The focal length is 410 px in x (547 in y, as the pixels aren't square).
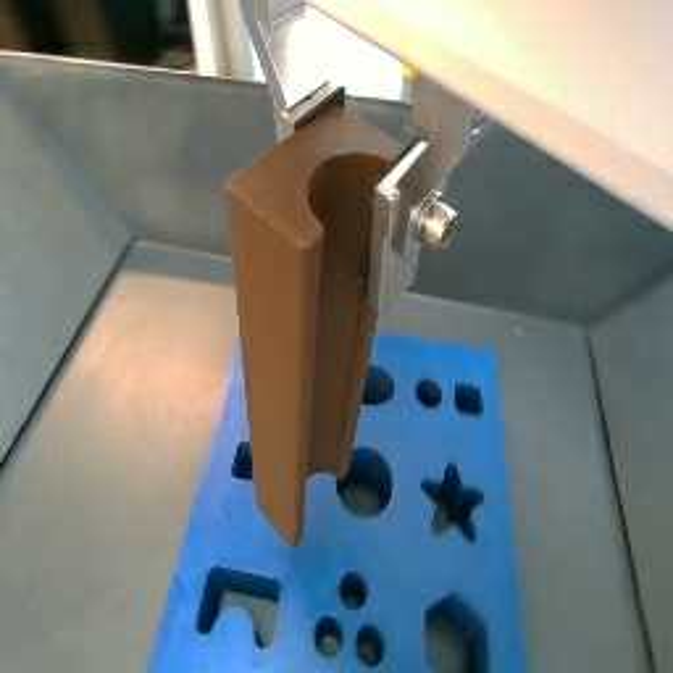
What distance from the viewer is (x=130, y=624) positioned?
305mm

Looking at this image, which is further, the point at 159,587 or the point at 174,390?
the point at 174,390

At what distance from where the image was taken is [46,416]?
38.8 cm

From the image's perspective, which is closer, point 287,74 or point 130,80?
point 287,74

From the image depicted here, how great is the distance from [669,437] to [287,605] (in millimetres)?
321

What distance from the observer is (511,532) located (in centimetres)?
28.9

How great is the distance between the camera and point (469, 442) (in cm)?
32.2

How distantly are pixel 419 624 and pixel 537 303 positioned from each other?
29.6 cm

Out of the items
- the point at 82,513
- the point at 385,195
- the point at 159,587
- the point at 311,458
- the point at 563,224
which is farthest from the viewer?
the point at 563,224

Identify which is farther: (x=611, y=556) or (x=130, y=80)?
(x=130, y=80)

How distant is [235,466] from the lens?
0.320m

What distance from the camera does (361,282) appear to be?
0.147m

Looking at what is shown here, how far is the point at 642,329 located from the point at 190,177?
0.476 metres

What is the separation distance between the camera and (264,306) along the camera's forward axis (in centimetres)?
12.4

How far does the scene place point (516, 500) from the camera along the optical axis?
1.152 ft

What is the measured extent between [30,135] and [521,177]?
52.2cm

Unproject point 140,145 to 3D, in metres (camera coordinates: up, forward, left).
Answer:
(0.158, 0.451, 0.209)

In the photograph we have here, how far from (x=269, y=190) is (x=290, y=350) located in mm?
36

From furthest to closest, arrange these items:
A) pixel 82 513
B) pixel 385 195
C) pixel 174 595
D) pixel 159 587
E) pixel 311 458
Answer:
pixel 82 513 → pixel 159 587 → pixel 174 595 → pixel 311 458 → pixel 385 195

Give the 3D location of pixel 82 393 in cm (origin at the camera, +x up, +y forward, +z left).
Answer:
(-4.2, 40.2, 24.3)

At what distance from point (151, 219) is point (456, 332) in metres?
0.369

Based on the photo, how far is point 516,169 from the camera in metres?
0.386

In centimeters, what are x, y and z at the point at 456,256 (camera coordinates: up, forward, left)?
(6.4, 43.6, -13.5)
